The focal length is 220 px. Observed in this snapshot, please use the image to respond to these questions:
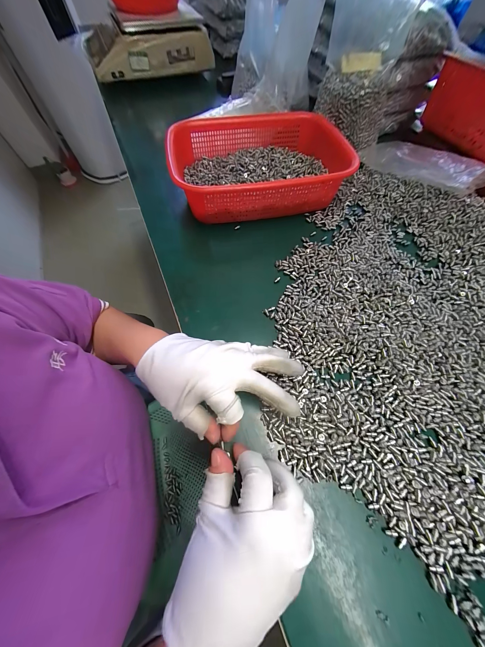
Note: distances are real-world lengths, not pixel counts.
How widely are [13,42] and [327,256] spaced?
2789 mm

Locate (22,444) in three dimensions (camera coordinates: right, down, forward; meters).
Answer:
(-0.161, 0.088, 0.158)

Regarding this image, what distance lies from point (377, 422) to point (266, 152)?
0.483 metres

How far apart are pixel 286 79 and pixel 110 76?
573 millimetres

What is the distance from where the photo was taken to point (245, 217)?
1.182 feet

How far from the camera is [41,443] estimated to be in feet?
0.547

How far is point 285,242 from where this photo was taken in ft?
1.489

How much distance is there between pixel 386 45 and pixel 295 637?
706 mm

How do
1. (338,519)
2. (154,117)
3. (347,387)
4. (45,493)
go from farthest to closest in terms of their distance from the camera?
(154,117) → (347,387) → (338,519) → (45,493)

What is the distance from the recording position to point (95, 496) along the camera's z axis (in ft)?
0.585

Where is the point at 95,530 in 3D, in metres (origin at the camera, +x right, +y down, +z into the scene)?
(-0.117, 0.165, 0.173)

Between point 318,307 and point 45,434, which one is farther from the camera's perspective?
point 318,307

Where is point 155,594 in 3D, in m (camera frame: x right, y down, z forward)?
(-0.102, 0.318, 0.255)

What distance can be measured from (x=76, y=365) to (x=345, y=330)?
0.974 feet

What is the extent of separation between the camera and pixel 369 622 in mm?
165

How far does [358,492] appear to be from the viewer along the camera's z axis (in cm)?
20.1

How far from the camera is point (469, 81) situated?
39.5 cm

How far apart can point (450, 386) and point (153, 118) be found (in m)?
0.989

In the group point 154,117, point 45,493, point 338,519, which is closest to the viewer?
point 45,493

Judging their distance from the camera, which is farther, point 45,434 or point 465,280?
point 465,280

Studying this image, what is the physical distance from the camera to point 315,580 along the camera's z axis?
0.175 metres

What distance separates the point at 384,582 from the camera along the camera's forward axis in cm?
17.5

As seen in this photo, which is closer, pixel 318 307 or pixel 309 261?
pixel 318 307
